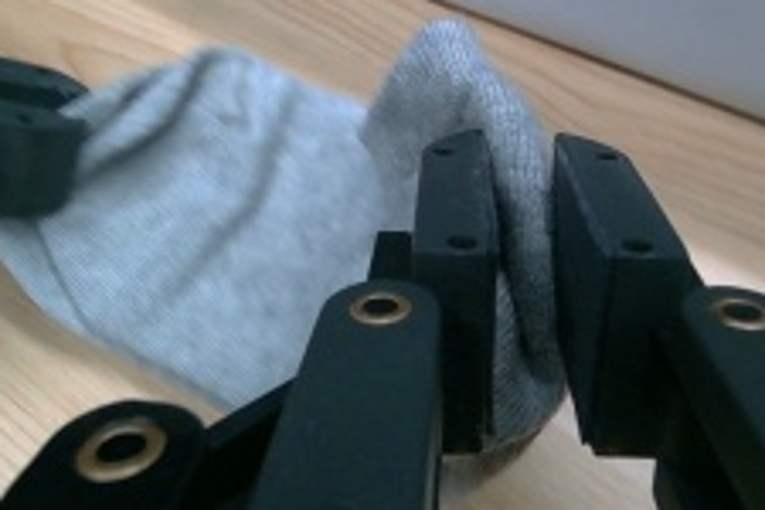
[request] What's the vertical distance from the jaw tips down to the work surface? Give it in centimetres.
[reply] ~5.5 cm.
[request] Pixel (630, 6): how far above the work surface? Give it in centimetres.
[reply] ~2.6 cm.
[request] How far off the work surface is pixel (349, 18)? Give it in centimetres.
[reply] ~0.0 cm.
